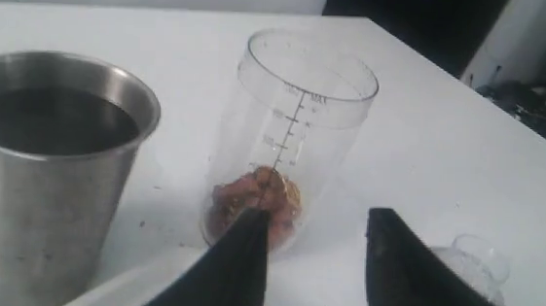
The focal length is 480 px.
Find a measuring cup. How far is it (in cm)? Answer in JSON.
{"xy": [297, 129], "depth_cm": 27.8}
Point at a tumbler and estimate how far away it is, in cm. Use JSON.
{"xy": [63, 172], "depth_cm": 20.3}
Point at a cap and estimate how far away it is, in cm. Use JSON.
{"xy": [469, 259], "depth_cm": 32.1}
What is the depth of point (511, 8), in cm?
242.6
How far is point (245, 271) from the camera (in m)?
0.087
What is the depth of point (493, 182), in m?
0.574
